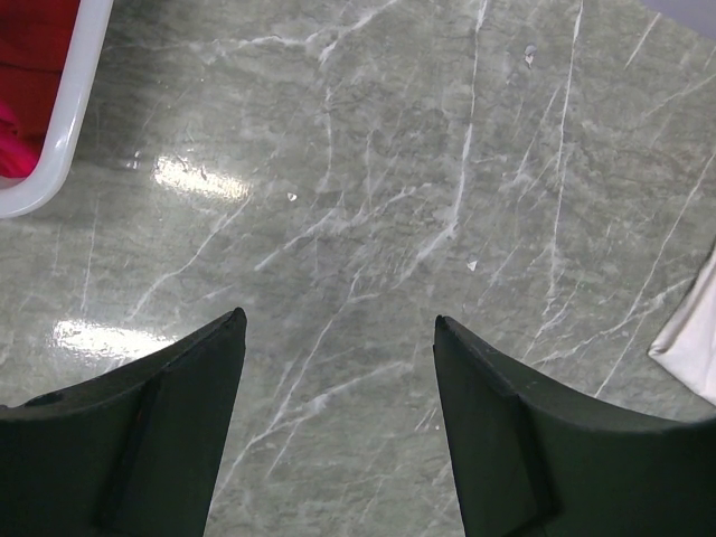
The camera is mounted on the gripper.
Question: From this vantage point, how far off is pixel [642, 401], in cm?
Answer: 48.6 cm

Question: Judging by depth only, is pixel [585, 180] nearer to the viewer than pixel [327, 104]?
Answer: no

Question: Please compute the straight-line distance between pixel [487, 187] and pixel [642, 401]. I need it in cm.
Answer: 31.1 cm

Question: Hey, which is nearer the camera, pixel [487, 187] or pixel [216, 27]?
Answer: pixel [216, 27]

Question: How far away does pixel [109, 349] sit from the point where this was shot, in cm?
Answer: 33.8 cm

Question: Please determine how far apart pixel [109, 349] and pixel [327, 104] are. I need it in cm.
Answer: 26.0 cm

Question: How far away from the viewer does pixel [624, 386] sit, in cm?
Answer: 47.6 cm

